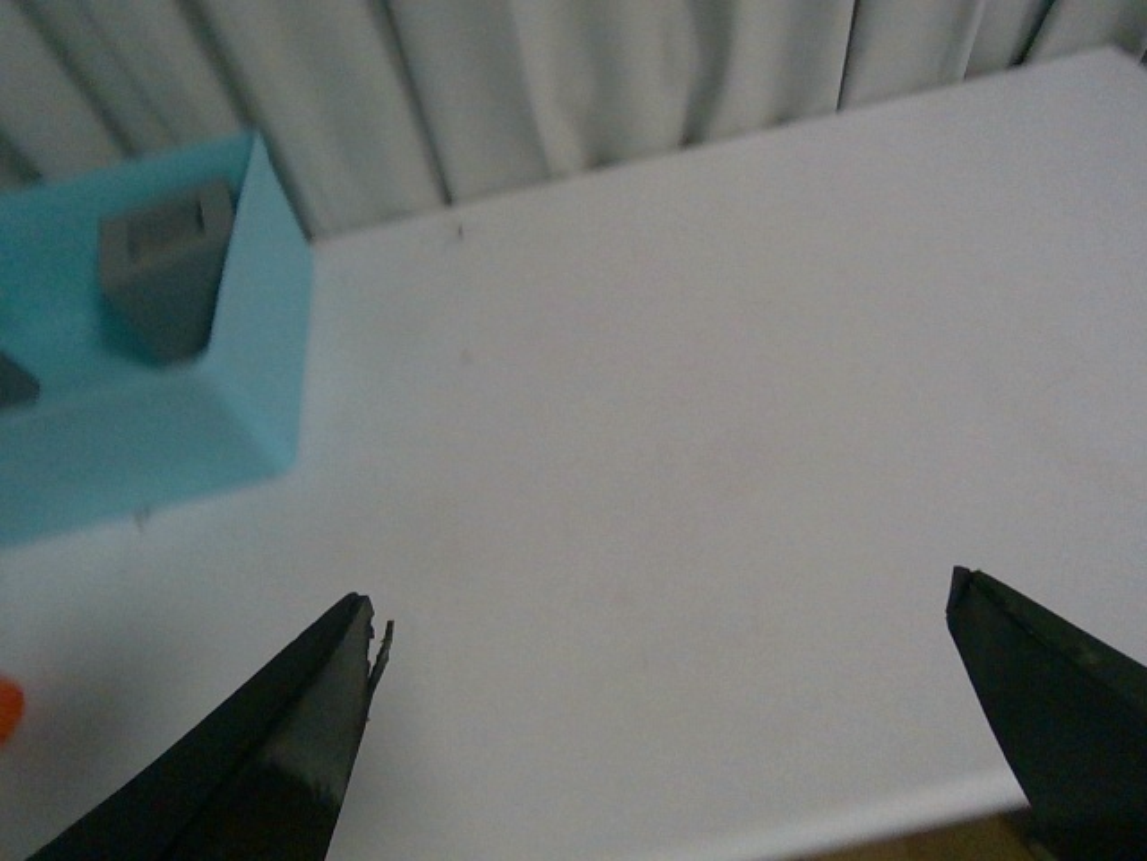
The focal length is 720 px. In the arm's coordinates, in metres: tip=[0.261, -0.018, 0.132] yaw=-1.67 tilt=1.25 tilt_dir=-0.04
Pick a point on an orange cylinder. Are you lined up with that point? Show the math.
Orange cylinder: pixel (9, 709)
Where the gripper would land, going straight down: below the image
Gap right in the image ≈ -0.335 m
Gap up in the image ≈ 0.083 m
Image right, in the arm's axes = (cos(yaw), sin(yaw)) = (cos(-1.67), sin(-1.67)) = (-0.099, -0.995)
Image up, in the arm's axes = (-sin(yaw), cos(yaw)) = (0.995, -0.099)
Move = gap right · image right + gap up · image up = -0.335 · (-0.099, -0.995) + 0.083 · (0.995, -0.099) = (0.116, 0.325) m
Goal = tip + move = (0.261, -0.018) + (0.116, 0.325) = (0.377, 0.307) m
Distance to move = √(0.116² + 0.325²) = 0.345 m
Lined up (within 0.02 m)? 0.345 ≥ 0.02, so no
